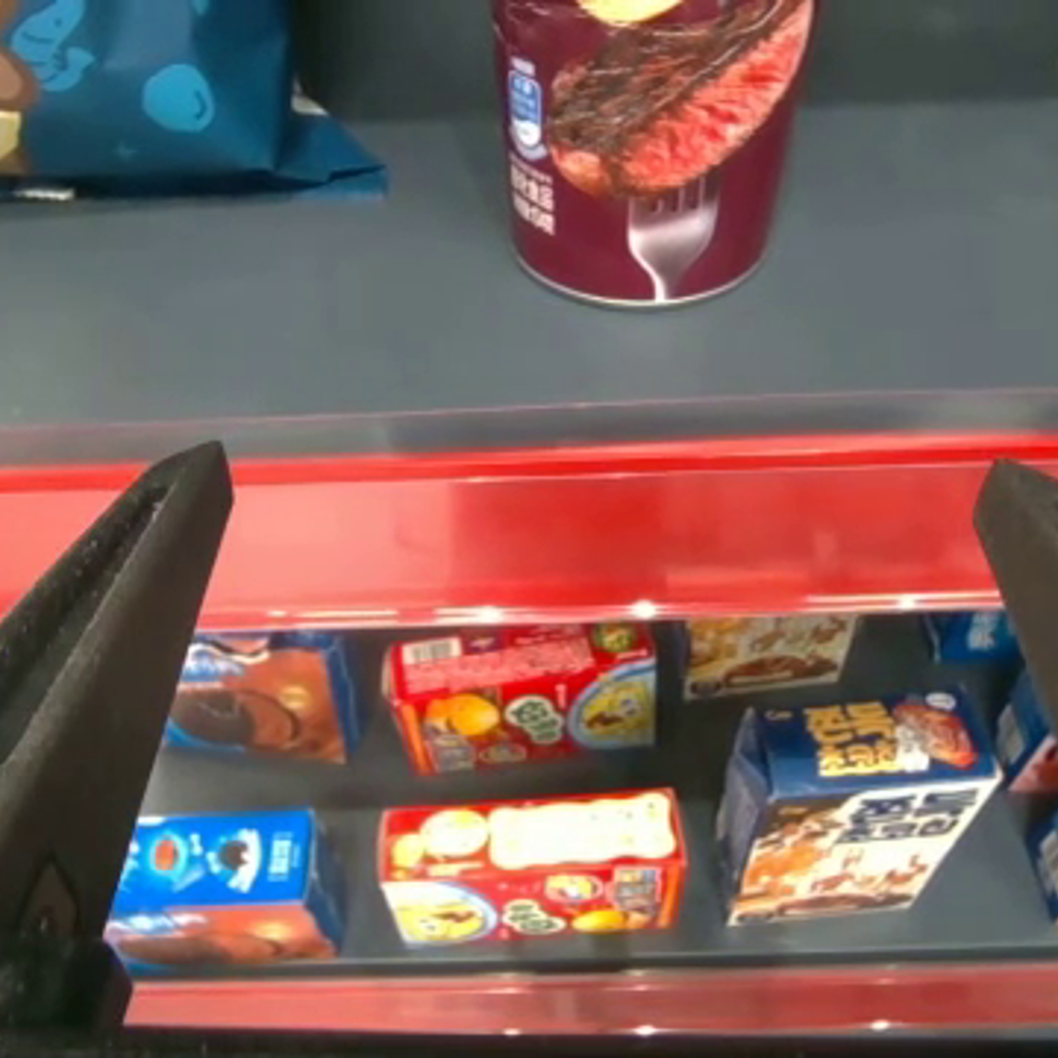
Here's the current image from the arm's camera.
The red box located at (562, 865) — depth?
roughly 45.0 centimetres

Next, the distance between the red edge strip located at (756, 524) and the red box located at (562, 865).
roughly 29.1 centimetres

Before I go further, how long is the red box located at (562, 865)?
roughly 14.4 centimetres

